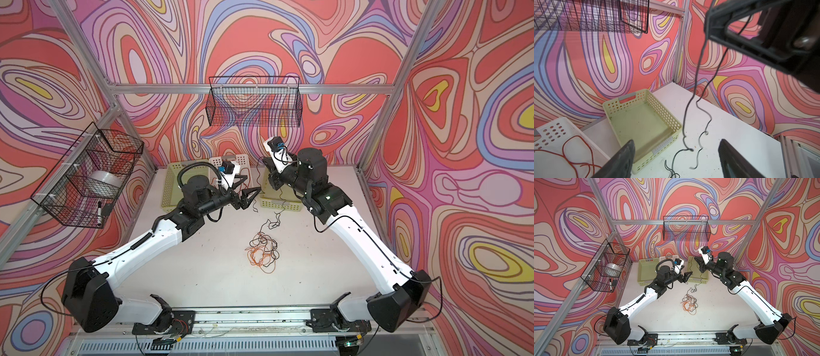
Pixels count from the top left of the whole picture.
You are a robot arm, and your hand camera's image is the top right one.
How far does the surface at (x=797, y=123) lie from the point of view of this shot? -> The surface at (x=797, y=123) sits about 509mm away.
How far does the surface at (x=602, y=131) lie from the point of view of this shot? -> The surface at (x=602, y=131) sits about 435mm away.
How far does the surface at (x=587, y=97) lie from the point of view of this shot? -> The surface at (x=587, y=97) sits about 430mm away.
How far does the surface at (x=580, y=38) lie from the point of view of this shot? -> The surface at (x=580, y=38) sits about 343mm away.
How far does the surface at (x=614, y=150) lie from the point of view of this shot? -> The surface at (x=614, y=150) sits about 385mm away.
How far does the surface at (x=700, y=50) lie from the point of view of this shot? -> The surface at (x=700, y=50) sits about 673mm away.
